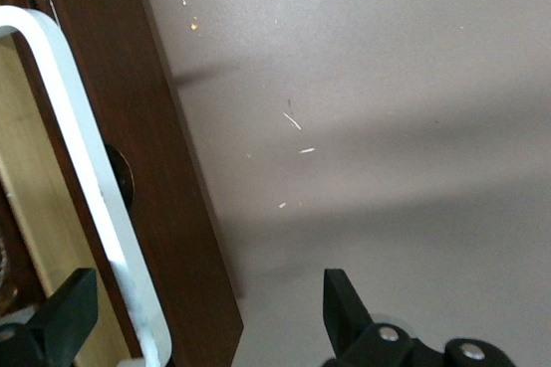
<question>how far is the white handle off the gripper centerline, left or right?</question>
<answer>75 mm to the left, approximately.</answer>
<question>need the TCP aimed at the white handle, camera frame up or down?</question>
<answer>The answer is up.</answer>
